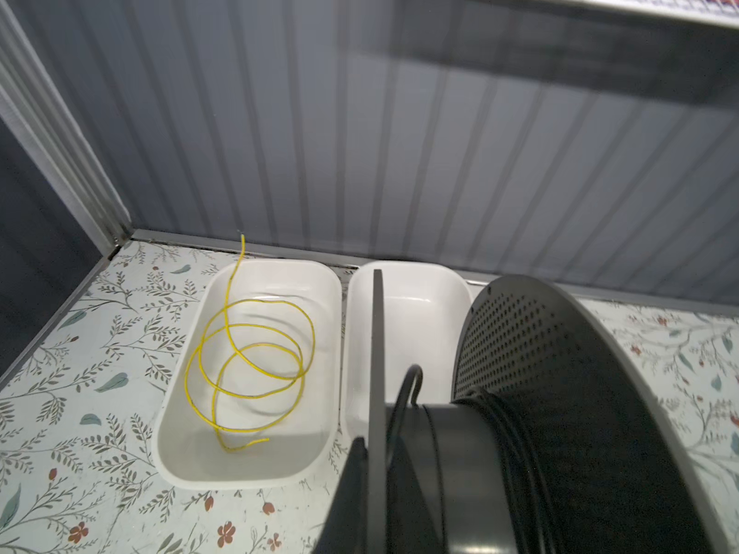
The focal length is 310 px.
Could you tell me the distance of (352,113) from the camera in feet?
1.262

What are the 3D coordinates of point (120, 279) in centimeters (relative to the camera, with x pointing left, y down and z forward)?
(35.8, 0.3, 45.6)

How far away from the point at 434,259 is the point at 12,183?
58.2 centimetres

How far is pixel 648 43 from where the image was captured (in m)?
0.306

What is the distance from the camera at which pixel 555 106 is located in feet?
1.167

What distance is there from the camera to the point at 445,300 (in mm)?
446

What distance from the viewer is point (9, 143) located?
1.271 ft

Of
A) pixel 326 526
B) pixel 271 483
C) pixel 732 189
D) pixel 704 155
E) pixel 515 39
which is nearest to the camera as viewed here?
pixel 326 526

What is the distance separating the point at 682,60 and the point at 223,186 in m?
0.574

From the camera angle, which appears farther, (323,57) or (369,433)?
(323,57)

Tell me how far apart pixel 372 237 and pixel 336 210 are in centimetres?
7.4

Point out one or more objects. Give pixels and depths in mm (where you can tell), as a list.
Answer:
- yellow wire (249, 355)
- white tray (412, 268): 434 mm

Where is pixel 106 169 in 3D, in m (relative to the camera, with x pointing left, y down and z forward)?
(0.396, -0.152, 0.477)

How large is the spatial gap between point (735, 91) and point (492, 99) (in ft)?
0.833

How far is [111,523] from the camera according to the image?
28.8 centimetres

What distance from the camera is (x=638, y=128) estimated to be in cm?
36.2

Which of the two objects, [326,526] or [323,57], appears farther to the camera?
[323,57]

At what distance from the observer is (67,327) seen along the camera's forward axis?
403 millimetres
